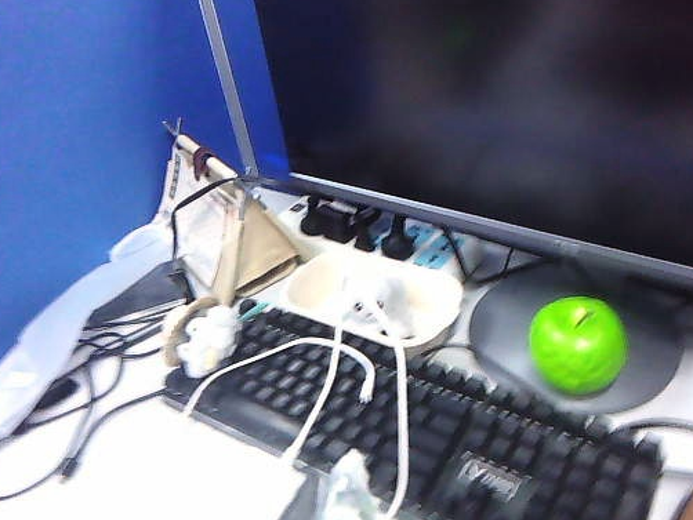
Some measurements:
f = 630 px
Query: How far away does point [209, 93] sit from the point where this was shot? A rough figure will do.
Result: 34 inches
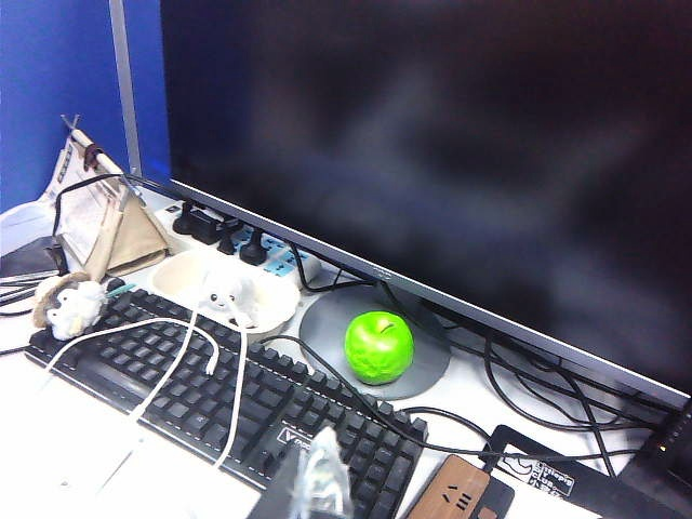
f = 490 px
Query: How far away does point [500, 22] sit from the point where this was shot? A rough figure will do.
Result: 15 inches
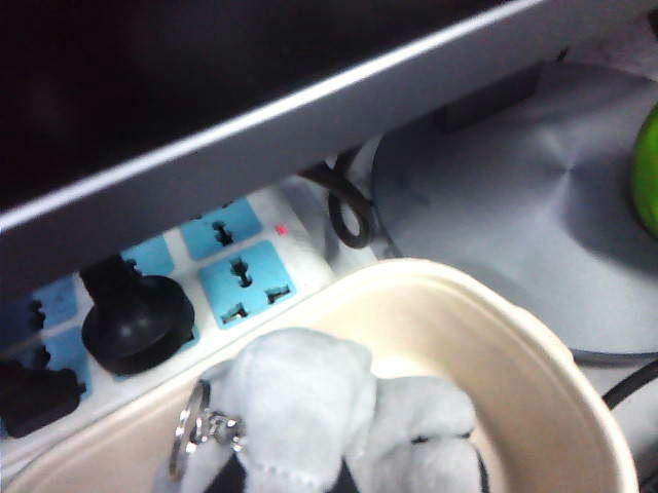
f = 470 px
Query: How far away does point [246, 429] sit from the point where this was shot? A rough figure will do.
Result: 3 inches
